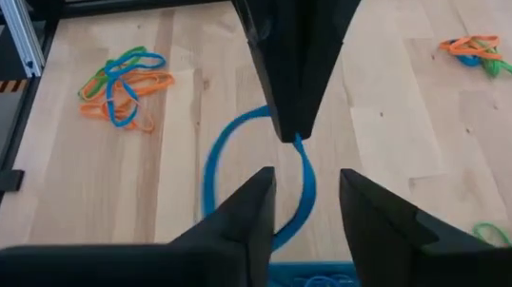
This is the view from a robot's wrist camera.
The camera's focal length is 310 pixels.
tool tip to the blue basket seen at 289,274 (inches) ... 8.2
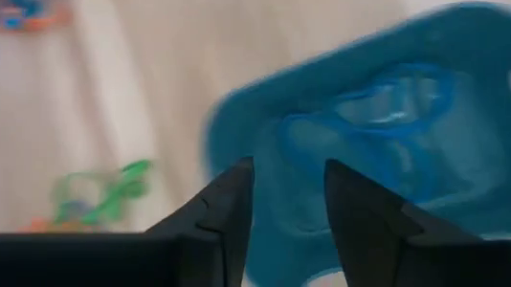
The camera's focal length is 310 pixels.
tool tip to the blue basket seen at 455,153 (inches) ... 4.6
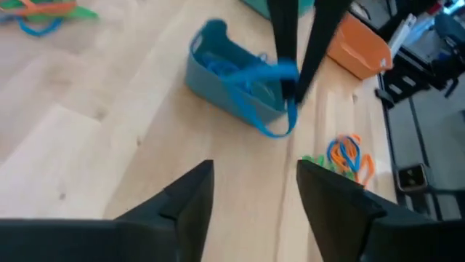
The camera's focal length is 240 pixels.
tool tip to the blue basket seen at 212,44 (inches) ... 11.2
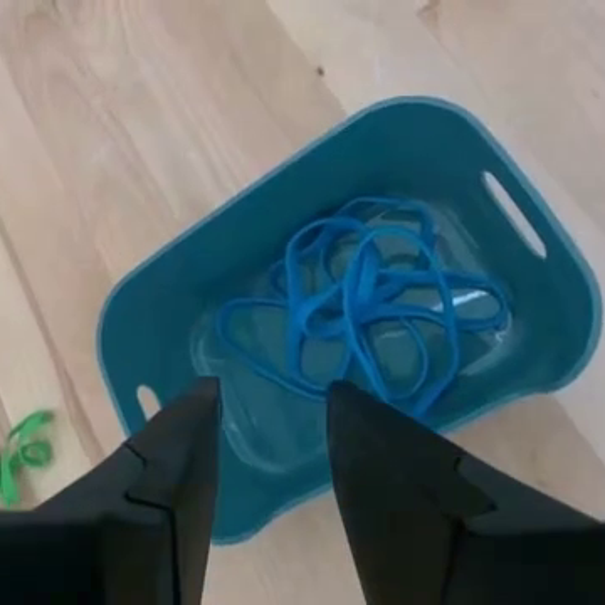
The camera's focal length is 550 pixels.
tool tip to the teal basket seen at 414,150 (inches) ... 4.8
